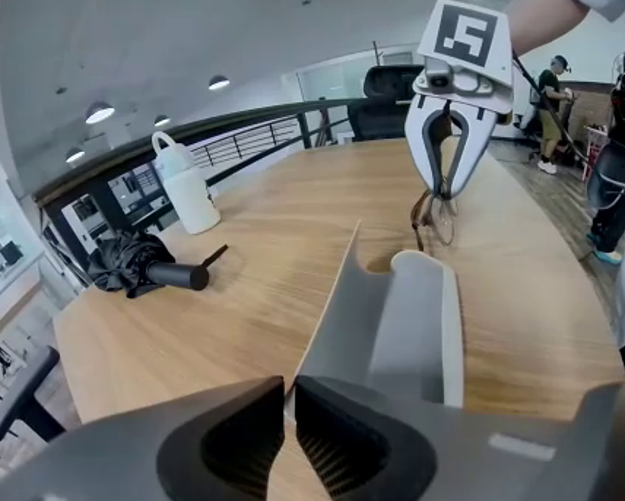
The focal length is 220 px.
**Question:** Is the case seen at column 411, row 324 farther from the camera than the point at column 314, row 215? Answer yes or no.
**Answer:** no

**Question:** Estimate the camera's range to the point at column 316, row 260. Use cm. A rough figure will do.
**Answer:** 27

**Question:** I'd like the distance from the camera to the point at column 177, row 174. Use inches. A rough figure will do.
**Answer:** 14

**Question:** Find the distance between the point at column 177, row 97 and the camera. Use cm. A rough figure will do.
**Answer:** 441

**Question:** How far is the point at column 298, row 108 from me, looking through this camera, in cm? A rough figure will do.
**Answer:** 141

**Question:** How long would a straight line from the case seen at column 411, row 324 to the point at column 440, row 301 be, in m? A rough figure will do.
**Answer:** 0.04

